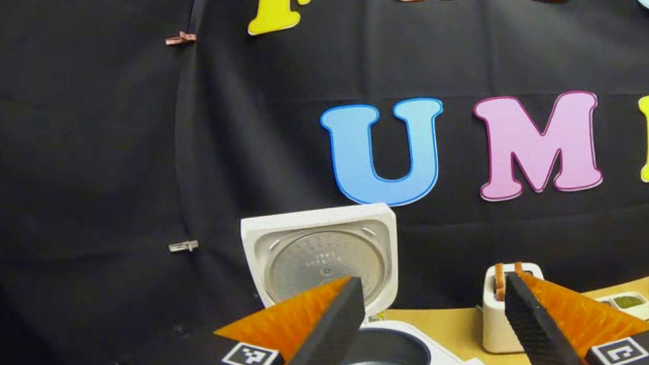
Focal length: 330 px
pixel [232, 9] depth from viewpoint: 0.97 m
pixel [311, 80]–pixel [592, 260] distance: 1.03 m
distance to pixel [311, 27] minus distance to pixel [520, 246]: 0.13 m
pixel [311, 27] / pixel [582, 114] distance: 0.85 m
